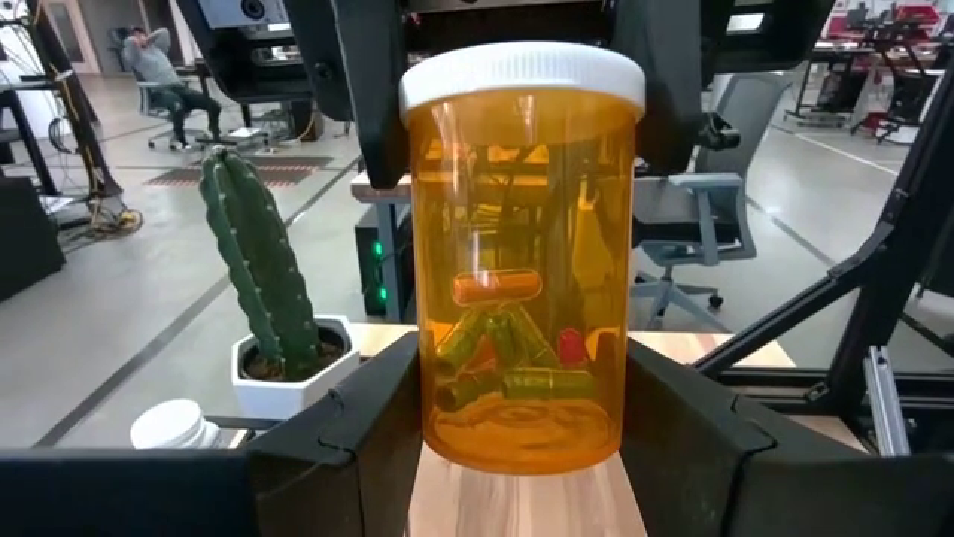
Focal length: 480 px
Find the true width of the orange medicine bottle located at (522, 111).
4 centimeters
Estimate the real-world distance between the white cap located at (525, 64) and the white bottle located at (170, 427).
34 centimeters
Please tell me how long the orange medicine bottle located at (522, 111) is.
7 centimeters
Say which is more distant from the camera: the orange medicine bottle located at (522, 111) or the white bottle located at (170, 427).
The white bottle
